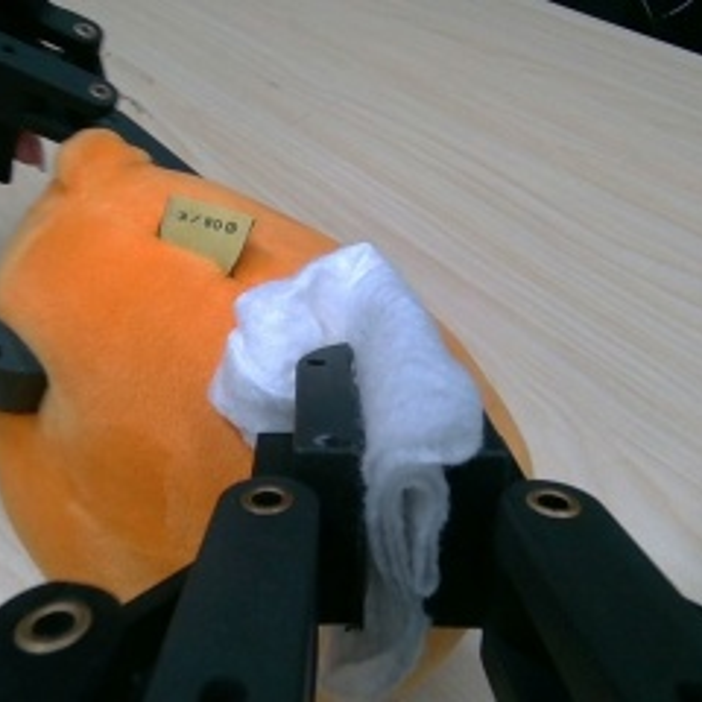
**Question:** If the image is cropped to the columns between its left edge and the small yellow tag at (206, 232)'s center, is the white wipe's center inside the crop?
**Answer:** no

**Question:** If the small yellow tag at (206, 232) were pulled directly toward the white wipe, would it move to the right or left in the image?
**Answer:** right

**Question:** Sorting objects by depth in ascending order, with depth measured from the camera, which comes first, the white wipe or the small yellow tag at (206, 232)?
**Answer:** the white wipe

